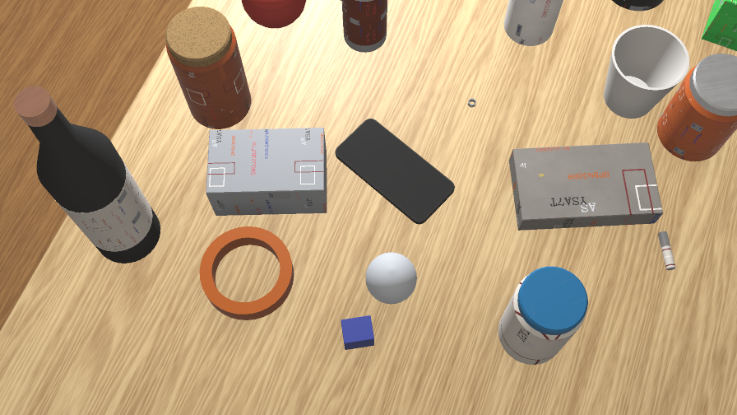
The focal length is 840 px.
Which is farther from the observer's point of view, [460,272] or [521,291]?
[460,272]

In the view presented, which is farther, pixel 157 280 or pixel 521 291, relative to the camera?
pixel 157 280

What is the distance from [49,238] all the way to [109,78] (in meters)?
0.370

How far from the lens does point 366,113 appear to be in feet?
3.418

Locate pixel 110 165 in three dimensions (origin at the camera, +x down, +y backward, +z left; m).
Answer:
(-0.040, -0.802, 0.246)

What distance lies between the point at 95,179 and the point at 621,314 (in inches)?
22.76

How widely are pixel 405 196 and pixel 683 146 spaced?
33.1 cm

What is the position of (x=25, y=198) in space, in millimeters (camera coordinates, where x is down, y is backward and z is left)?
(-19, -1679, 684)

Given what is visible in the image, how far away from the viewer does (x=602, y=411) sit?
2.948 ft

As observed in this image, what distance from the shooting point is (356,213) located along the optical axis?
3.245 feet

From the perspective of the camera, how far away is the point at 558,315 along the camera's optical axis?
80.1 centimetres

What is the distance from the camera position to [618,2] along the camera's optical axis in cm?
109.3

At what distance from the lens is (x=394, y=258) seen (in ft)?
2.987

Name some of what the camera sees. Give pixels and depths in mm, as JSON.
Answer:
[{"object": "bottle", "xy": [89, 180], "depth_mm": 788}, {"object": "box", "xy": [584, 186], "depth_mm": 966}, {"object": "phone", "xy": [395, 170], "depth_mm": 1002}, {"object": "jar", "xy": [702, 110], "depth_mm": 921}]

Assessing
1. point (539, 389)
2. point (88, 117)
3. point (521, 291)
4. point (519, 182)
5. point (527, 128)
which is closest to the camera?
point (521, 291)

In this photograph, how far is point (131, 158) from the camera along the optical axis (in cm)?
101.9

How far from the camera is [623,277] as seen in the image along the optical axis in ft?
3.140

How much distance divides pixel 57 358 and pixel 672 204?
72.3 cm
